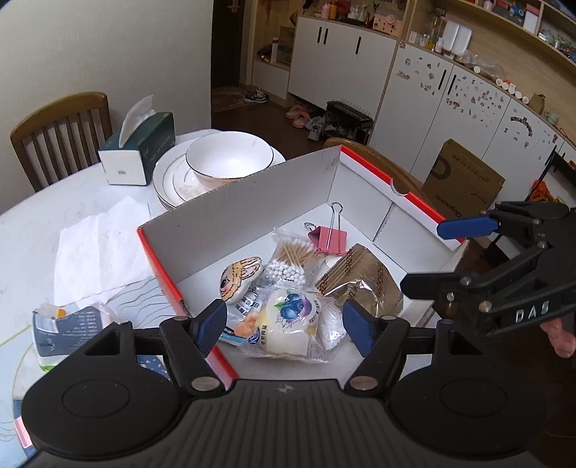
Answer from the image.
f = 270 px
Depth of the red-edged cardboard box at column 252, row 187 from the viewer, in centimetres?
Approx. 29.0 centimeters
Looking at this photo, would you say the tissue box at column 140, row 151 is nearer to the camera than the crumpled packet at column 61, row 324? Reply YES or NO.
NO
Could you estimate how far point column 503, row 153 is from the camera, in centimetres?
Approx. 114.8 centimeters
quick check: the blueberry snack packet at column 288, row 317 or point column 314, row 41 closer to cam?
The blueberry snack packet at column 288, row 317
